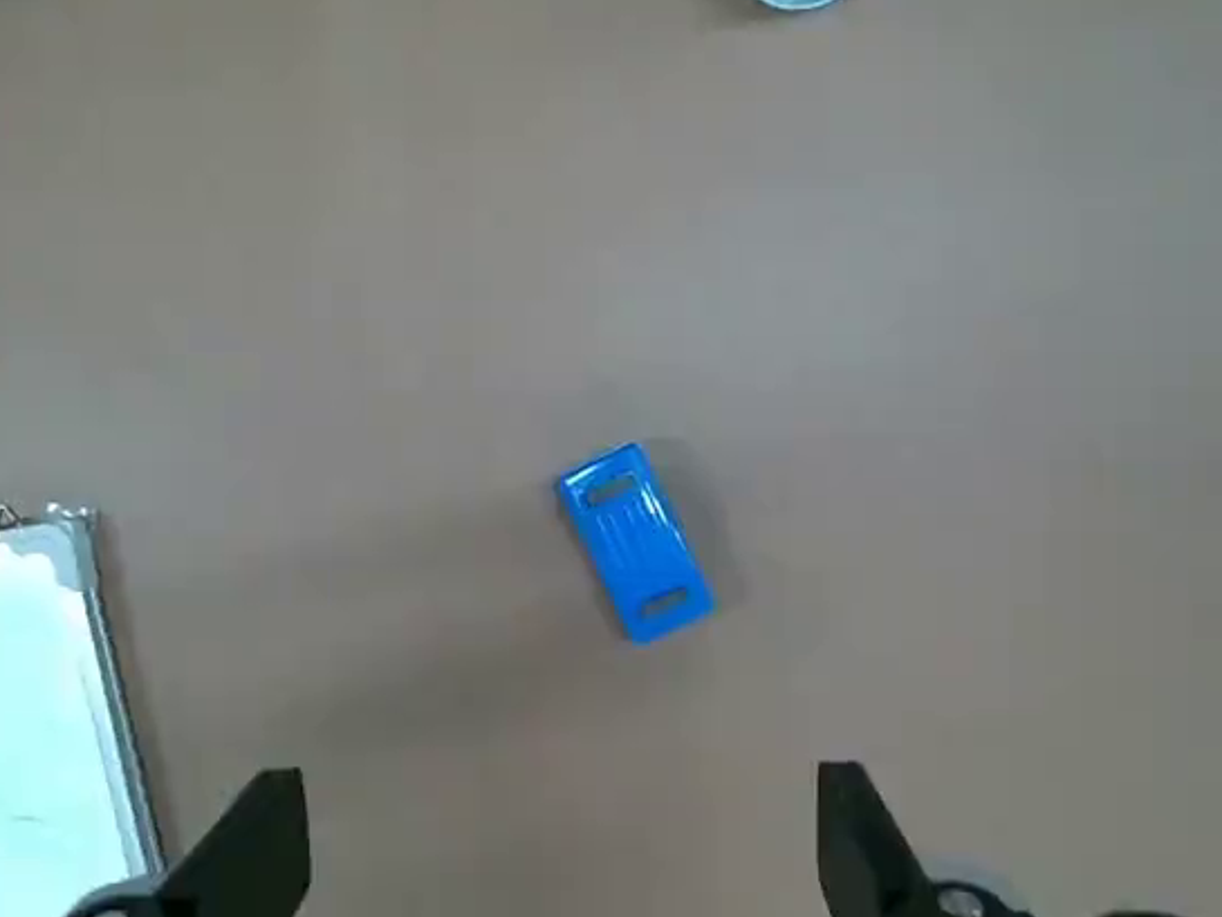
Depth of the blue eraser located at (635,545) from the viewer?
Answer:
491 mm
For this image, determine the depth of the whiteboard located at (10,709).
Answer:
537 mm
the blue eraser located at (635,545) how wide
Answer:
54 mm
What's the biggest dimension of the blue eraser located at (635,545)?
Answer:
109 mm
